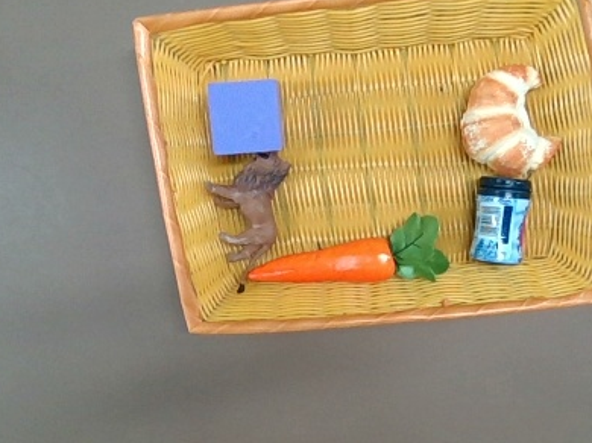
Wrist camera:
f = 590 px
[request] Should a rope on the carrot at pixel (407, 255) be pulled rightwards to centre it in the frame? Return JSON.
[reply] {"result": "no"}
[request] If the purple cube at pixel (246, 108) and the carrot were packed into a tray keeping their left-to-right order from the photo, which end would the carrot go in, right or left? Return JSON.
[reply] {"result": "right"}
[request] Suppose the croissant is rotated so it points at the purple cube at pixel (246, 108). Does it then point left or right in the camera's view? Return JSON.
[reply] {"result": "left"}
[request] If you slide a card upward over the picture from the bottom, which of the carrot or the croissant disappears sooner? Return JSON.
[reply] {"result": "the carrot"}
